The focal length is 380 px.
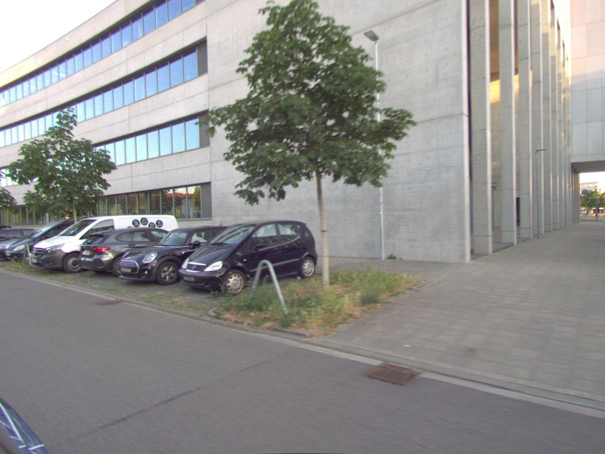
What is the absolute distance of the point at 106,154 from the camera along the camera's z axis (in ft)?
53.0

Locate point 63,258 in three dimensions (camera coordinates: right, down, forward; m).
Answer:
(-8.37, 1.00, 12.30)

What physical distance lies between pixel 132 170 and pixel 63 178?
8.08m

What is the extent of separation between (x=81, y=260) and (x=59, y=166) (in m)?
5.50

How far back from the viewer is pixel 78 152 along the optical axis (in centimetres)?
1488

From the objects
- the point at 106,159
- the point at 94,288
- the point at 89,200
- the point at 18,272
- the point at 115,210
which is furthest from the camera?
the point at 115,210

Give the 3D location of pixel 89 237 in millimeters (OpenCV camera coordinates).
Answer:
(-7203, 325, 11811)

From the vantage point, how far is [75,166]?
15003 millimetres

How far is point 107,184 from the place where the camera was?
16049 mm

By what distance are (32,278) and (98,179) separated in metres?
4.92

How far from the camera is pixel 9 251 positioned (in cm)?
1564

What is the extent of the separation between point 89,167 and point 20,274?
182 inches

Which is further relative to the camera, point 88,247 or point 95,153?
point 95,153

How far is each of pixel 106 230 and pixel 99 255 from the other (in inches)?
42.2

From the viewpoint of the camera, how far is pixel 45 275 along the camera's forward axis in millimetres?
12228

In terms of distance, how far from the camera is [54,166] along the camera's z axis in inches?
585

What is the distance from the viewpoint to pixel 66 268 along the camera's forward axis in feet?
40.4

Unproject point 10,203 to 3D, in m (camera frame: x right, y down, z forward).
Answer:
(-20.52, -1.54, 24.77)

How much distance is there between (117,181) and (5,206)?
7.72 metres

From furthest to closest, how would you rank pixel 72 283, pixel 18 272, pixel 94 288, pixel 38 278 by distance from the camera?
pixel 18 272 > pixel 38 278 > pixel 72 283 > pixel 94 288

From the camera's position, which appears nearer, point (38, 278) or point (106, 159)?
point (38, 278)

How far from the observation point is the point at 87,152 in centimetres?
1662
